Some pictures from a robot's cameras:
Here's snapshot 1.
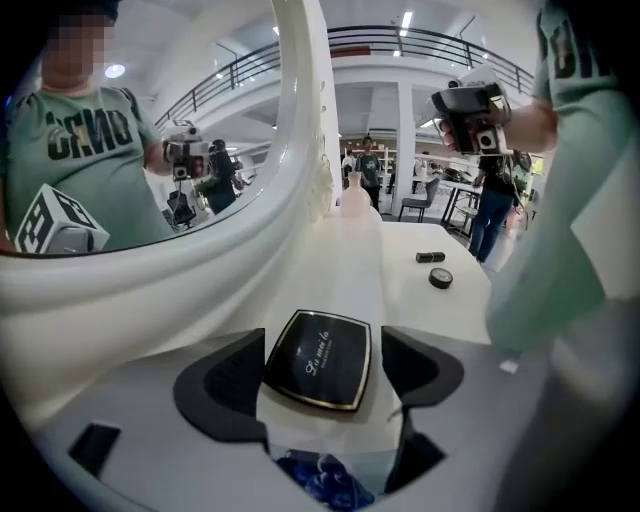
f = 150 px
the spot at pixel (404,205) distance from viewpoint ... 205.9 cm.
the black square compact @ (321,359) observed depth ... 8.9 cm.
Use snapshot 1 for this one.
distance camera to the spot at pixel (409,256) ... 36.0 cm.
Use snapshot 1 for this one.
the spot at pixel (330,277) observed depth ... 18.9 cm.
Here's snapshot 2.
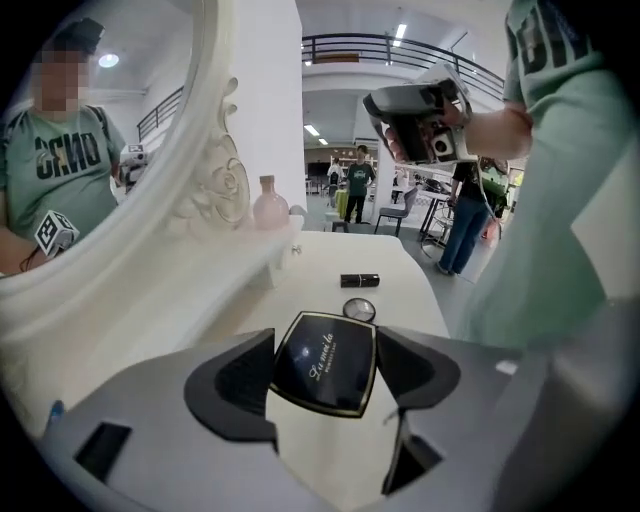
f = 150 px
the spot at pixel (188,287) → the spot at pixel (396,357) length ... 22.1 cm.
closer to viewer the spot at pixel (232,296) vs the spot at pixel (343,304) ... The spot at pixel (232,296).
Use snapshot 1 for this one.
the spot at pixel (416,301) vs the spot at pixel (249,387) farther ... The spot at pixel (416,301).
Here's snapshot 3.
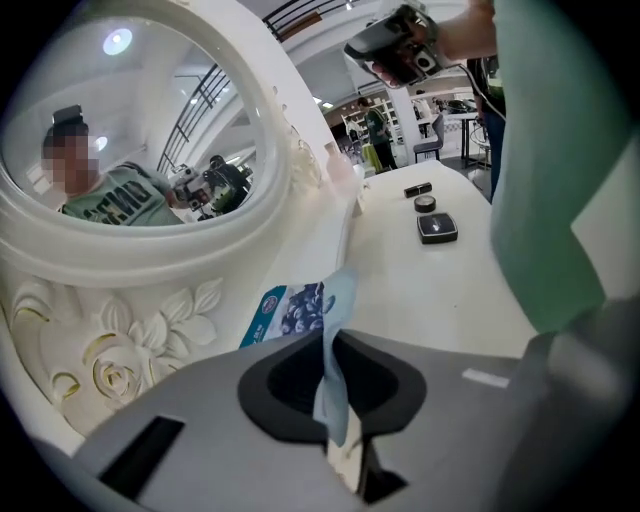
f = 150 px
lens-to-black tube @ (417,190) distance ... 34.1 cm.
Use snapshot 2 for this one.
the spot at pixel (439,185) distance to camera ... 236.6 cm.
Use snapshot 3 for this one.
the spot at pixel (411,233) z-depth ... 27.3 cm.
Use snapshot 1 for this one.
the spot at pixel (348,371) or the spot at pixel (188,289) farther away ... The spot at pixel (348,371).
